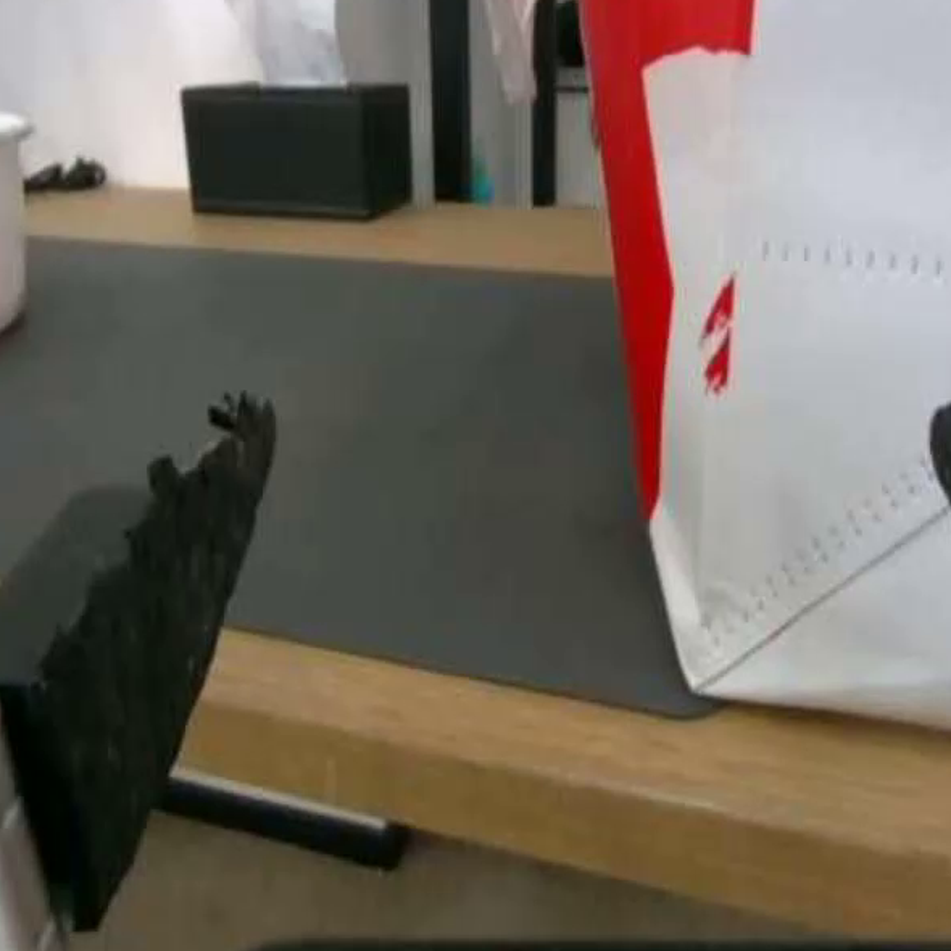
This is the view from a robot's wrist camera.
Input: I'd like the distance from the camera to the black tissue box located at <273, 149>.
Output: 79.0 centimeters
